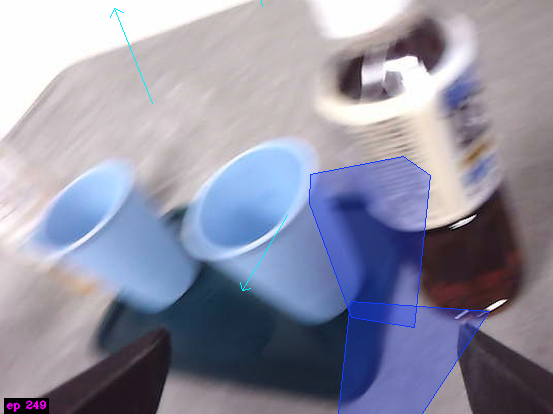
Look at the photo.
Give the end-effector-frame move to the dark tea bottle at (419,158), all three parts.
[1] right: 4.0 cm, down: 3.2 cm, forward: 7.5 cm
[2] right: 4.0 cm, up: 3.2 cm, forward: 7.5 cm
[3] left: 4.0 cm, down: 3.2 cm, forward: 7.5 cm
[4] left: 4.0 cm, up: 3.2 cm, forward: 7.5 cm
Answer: [2]
